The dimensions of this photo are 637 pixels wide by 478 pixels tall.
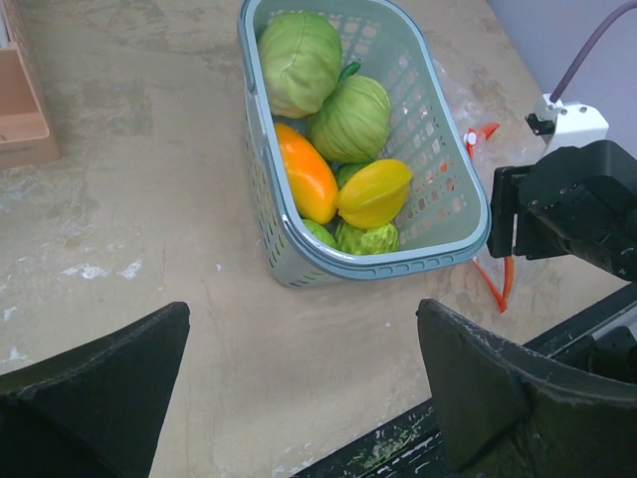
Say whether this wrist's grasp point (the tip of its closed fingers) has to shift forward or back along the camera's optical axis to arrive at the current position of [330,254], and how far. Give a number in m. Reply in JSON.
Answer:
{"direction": "forward", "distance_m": 0.131}

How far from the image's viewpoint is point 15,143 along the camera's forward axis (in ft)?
1.19

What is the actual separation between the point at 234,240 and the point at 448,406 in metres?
0.36

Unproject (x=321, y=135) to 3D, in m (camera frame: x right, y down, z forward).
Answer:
(-0.002, -0.112, 0.407)

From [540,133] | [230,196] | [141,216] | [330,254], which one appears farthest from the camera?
[230,196]

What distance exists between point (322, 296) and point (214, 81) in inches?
12.40

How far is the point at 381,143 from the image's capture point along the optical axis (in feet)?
1.36

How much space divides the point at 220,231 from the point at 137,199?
95mm

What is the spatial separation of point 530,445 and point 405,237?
15.18 inches

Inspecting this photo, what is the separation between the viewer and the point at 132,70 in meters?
0.47

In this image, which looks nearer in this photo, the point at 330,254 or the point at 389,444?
the point at 330,254

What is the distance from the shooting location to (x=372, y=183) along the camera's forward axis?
0.39 metres

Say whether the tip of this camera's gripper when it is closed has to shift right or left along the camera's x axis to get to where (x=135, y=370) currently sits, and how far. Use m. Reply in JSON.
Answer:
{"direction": "left", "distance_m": 0.042}

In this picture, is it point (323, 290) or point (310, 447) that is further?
point (323, 290)

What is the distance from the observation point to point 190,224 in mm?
431

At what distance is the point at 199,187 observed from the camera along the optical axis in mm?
449

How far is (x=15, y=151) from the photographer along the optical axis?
0.37 meters

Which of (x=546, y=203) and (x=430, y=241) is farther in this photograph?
(x=430, y=241)

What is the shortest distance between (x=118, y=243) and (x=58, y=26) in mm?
288

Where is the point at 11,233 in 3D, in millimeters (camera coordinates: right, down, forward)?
(-301, -9, 369)

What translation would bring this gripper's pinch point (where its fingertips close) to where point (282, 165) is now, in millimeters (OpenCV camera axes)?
(-24, -84, 150)

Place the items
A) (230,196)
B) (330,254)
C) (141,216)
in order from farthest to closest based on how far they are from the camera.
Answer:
(230,196) > (141,216) > (330,254)

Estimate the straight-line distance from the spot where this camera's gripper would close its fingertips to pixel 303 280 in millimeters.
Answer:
247

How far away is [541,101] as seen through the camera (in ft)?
1.21

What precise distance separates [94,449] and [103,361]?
0.02 meters

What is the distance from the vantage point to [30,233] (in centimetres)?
37.4

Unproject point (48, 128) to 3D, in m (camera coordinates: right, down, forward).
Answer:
(-0.267, -0.110, 0.371)
